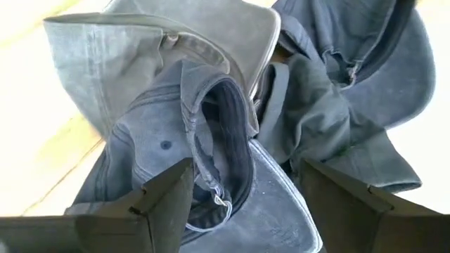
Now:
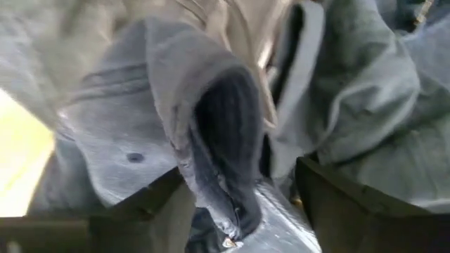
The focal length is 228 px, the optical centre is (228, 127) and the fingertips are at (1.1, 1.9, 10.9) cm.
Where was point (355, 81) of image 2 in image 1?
[310, 111]
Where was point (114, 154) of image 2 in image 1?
[152, 141]
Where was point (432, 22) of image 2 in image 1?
[361, 78]
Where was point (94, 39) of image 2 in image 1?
[139, 78]
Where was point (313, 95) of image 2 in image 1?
[285, 121]
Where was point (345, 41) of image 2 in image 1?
[303, 87]
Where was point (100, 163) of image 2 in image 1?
[143, 148]
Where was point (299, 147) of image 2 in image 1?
[277, 156]
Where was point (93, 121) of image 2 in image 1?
[143, 119]
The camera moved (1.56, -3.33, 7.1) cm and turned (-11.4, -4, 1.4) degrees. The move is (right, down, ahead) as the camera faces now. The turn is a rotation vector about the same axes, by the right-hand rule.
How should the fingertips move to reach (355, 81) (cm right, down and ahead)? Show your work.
Match in image 1: (310, 111)
Lens distortion: small
Corrected for the turn = (310, 111) rotated by (11.4, 4, -1.4) degrees = (331, 61)
Parallax in x = 331 - 355 = -24 px
Pixels from centre = 331 - 228 = 103 px
Depth = (focal length * move right - pixels from centre * move ahead) / parallax = (228 * 1.56 - 103 * 7.1) / (-24) = (355.68 - 731.3) / (-24) = -375.62 / (-24) = 15.7 cm
Right of the camera = (x - centre x) * depth / focal length = (355 - 228) * 15.7 / 228 = 8.7 cm
Down from the camera = (y - centre y) * depth / focal length = (81 - 127) * 15.7 / 228 = -3.2 cm
Offset = (right, down, depth) - fingertips = (8.7, -3.2, 15.7) - (1.1, 1.9, 10.9) = (7.6, -5.1, 4.8) cm
Would the fingertips close on that exact spot? no
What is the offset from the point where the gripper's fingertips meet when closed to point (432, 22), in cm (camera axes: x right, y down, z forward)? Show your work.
Match in image 1: (361, 78)
Lens distortion: small
Corrected for the turn = (361, 78) rotated by (11.4, 4, -1.4) degrees = (392, 20)
Parallax in x = 392 - 432 = -40 px
Pixels from centre = 392 - 228 = 164 px
Depth = (focal length * move right - pixels from centre * move ahead) / parallax = (228 * 1.56 - 164 * 7.1) / (-40) = (355.68 - 1164.4) / (-40) = -808.72 / (-40) = 20.2 cm
Right of the camera ≈ 18.2 cm
Down from the camera ≈ -9.4 cm
Offset = (right, down, depth) - fingertips = (18.2, -9.4, 20.2) - (1.1, 1.9, 10.9) = (17.1, -11.3, 9.3) cm
Would the fingertips close on that exact spot? no
